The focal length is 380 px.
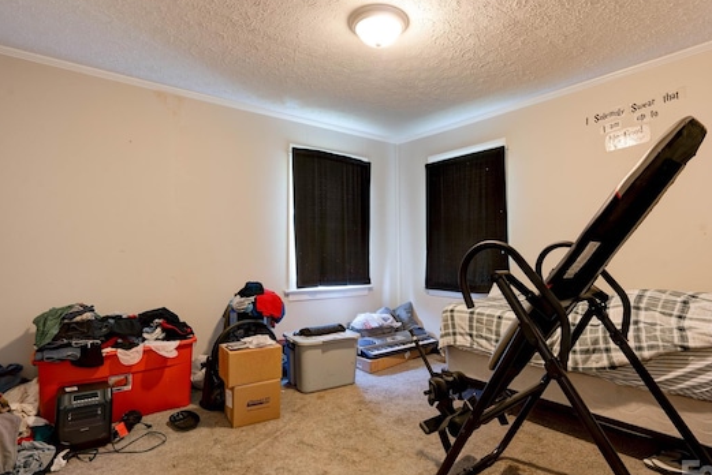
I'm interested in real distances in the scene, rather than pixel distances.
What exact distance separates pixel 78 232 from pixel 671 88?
443 cm

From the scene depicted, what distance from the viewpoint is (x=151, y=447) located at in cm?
228

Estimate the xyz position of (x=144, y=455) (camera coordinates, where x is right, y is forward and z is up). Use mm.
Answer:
(-1175, 2191, -1223)

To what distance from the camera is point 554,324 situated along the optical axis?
1337 millimetres

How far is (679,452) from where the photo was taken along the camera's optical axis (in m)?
1.84

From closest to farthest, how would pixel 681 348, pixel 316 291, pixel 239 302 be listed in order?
1. pixel 681 348
2. pixel 239 302
3. pixel 316 291

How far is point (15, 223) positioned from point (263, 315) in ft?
5.83

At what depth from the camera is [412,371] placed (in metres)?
3.53

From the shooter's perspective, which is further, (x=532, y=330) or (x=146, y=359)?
(x=146, y=359)

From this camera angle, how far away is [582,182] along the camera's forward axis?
3024 mm

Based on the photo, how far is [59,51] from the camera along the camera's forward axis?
2.83m

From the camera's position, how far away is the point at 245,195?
3.74 meters

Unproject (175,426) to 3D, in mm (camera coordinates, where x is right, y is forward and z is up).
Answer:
(-1139, 2487, -1211)

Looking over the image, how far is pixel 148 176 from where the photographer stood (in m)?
3.29

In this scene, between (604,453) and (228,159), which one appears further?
(228,159)

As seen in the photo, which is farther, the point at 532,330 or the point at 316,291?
the point at 316,291

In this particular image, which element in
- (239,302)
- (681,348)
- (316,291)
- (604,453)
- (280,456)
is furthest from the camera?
(316,291)

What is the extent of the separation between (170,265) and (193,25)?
187 centimetres

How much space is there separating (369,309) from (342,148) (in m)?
1.90

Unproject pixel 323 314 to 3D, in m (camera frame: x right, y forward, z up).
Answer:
(-0.34, 4.13, -0.84)

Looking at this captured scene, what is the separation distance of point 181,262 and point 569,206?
3358mm

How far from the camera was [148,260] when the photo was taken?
10.7 ft

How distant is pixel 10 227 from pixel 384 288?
11.0 feet
